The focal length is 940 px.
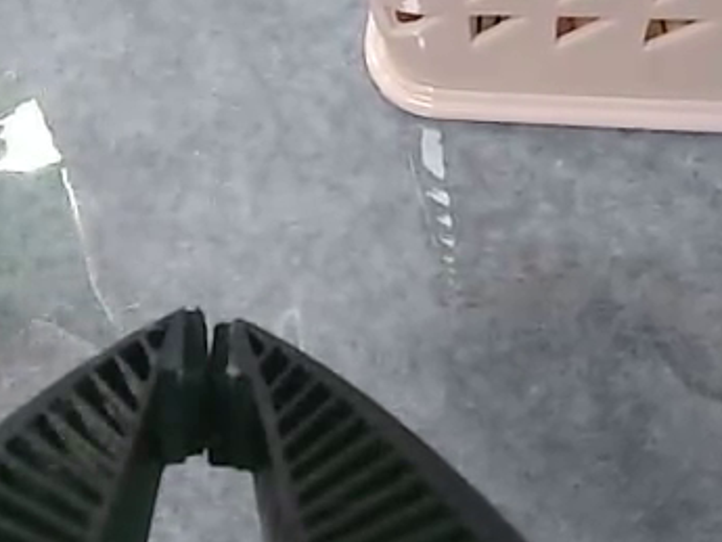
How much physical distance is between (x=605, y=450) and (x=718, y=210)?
53mm

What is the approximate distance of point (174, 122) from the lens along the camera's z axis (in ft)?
0.717

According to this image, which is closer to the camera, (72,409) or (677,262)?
(72,409)

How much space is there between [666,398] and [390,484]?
10.2cm

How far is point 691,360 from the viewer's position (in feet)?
0.607

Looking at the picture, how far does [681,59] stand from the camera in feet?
0.577

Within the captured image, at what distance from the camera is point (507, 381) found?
189mm

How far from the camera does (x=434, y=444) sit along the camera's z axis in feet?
0.616

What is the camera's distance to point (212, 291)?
0.205 metres

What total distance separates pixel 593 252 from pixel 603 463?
0.041 metres

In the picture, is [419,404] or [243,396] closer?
[243,396]

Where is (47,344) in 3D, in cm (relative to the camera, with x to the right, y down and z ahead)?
(-7.0, 1.6, 20.7)

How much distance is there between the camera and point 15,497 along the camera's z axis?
0.092 m

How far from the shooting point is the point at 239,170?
0.212 metres

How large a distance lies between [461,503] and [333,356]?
0.103 meters

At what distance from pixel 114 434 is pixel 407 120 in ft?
0.400

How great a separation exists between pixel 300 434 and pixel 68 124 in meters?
0.144

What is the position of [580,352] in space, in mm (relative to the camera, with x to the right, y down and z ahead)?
(42, 15, 189)

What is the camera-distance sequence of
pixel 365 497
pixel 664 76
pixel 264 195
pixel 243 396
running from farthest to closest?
pixel 264 195
pixel 664 76
pixel 243 396
pixel 365 497

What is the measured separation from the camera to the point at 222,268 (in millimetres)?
206

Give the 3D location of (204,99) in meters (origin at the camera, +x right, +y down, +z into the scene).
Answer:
(-0.037, -0.041, 0.219)

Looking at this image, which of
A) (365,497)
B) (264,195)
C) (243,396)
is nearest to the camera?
(365,497)

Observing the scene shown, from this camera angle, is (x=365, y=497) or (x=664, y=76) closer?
(x=365, y=497)
